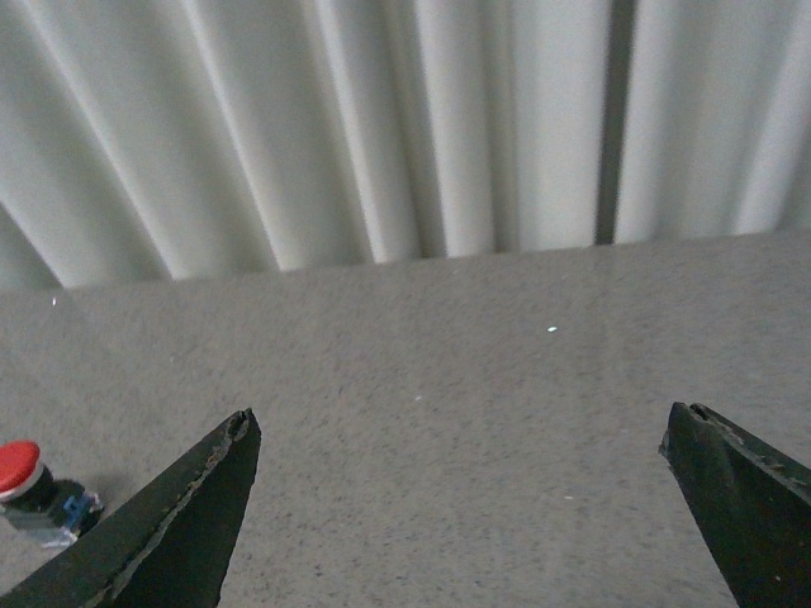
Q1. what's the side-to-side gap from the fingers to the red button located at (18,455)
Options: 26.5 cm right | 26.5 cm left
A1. 26.5 cm left

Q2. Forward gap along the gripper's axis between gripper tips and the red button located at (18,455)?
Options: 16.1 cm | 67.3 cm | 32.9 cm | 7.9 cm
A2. 16.1 cm

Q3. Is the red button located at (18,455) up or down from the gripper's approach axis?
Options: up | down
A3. down

